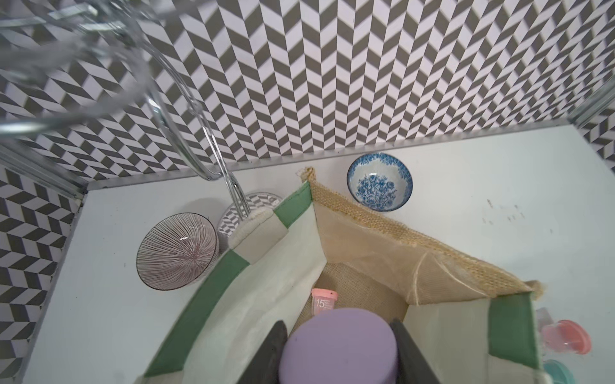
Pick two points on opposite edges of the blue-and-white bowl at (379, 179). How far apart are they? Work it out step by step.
Real size ≈ 13.2 cm
Opposite edges: (350, 166), (409, 196)
Apparent size = √((409 − 350)² + (196 − 166)²) = 66 px
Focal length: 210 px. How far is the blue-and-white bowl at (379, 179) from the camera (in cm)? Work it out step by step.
Depth = focal length × real size ÷ apparent size = 210 × 13.2 ÷ 66 = 42.0 cm
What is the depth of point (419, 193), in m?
0.45
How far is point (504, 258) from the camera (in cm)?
39.1
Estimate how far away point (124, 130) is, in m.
0.39
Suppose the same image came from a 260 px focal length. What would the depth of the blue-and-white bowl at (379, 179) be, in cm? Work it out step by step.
Depth = focal length × real size ÷ apparent size = 260 × 13.2 ÷ 66 = 52.0 cm
